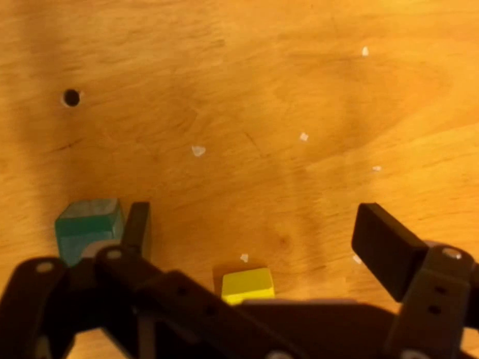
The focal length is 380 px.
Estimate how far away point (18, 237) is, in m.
0.216
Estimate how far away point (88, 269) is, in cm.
11.3
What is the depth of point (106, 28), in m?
0.201
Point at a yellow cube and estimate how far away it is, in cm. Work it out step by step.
Position in the image: (246, 284)
Edge pixels: (222, 290), (272, 281)
Apparent size = sqrt((272 - 222)**2 + (290 - 281)**2) = 51 px
True size ~ 3.0 cm
Distance from the camera = focal length * true size / apparent size = 380 * 3.0 / 51 = 22.4 cm
